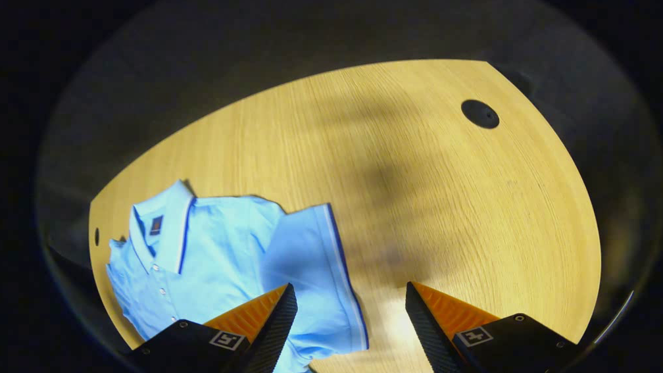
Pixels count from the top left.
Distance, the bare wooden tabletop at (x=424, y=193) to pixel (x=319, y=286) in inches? 5.3 inches
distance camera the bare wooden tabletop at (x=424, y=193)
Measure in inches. 7.1 inches
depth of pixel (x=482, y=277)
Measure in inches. 5.5 inches
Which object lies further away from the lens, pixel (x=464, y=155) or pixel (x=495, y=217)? pixel (x=464, y=155)
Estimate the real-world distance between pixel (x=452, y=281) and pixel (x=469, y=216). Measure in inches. 2.8 inches
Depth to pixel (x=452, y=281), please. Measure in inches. 5.7 inches
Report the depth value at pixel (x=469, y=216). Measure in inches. 6.4 inches
